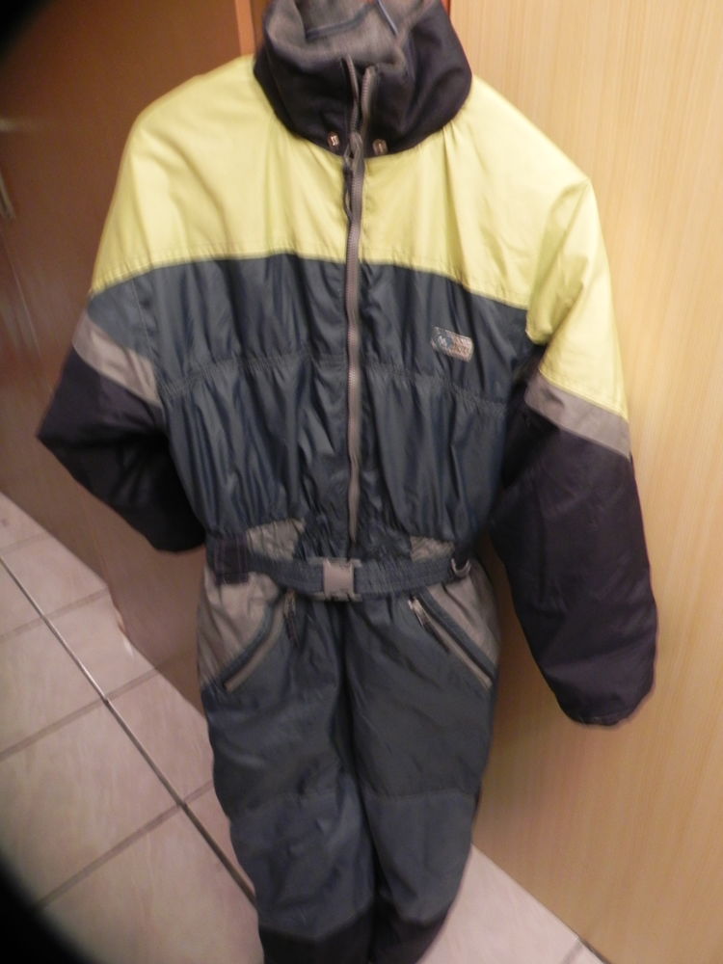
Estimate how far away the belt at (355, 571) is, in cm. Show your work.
Opposite edges: (206, 556), (467, 573)
True size ~ 31.2 cm
Size in the image = sqrt((467 - 206)**2 + (573 - 556)**2) = 262 px
Focal length ~ 720 px
Depth = focal length * true size / size in the image = 720 * 31.2 / 262 = 85.7 cm
